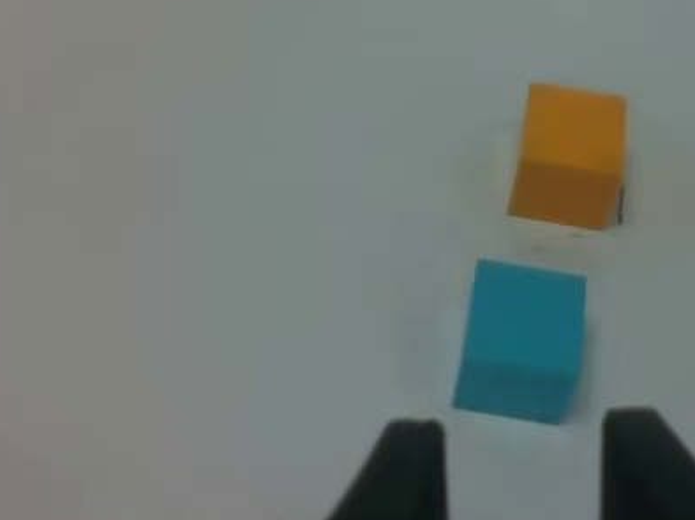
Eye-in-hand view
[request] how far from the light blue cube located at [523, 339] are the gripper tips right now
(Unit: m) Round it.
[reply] About 0.24 metres.
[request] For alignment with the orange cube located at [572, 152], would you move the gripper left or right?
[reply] Right.
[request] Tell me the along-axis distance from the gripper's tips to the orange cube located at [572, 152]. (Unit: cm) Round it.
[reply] About 29 centimetres.
